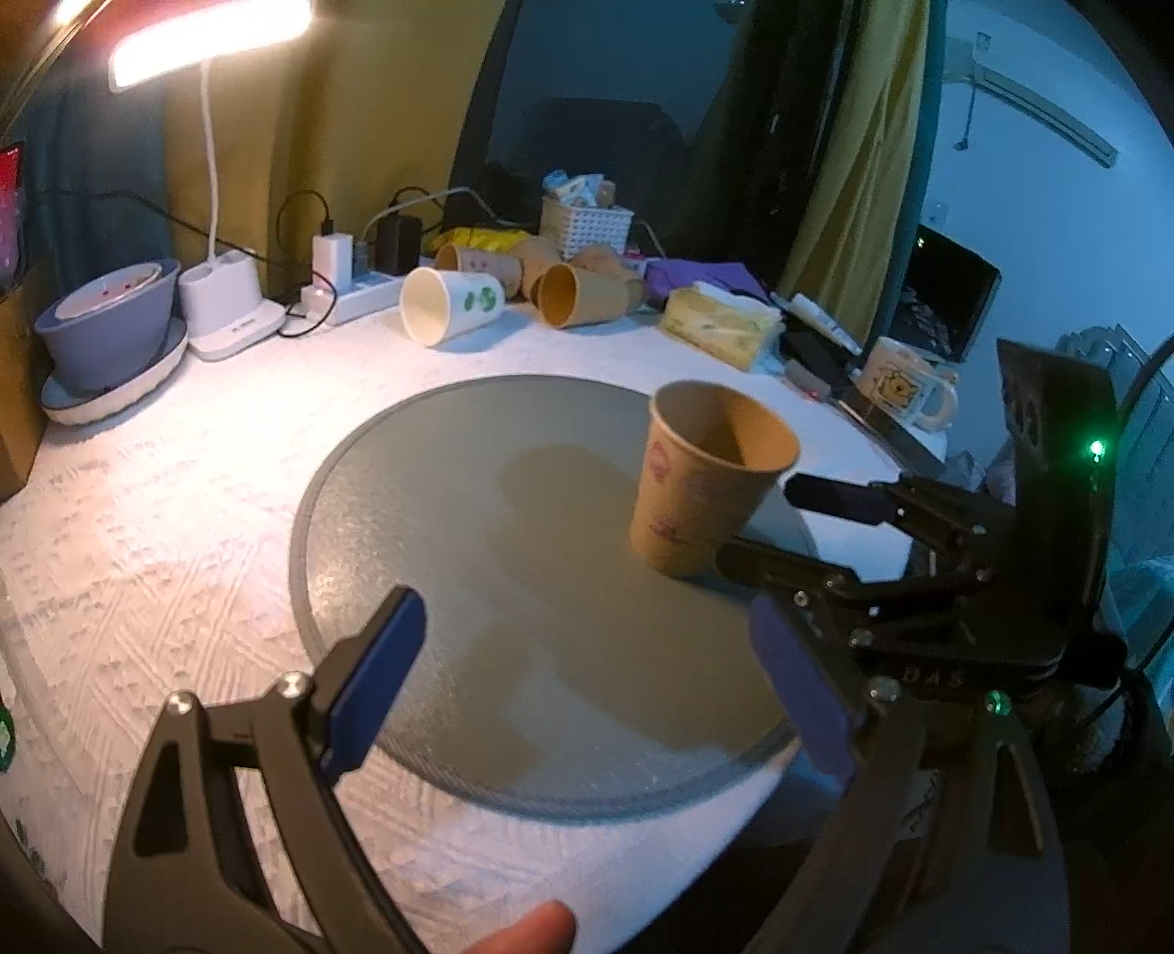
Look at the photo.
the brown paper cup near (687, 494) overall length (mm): 99
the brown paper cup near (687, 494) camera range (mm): 188
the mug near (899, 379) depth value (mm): 433
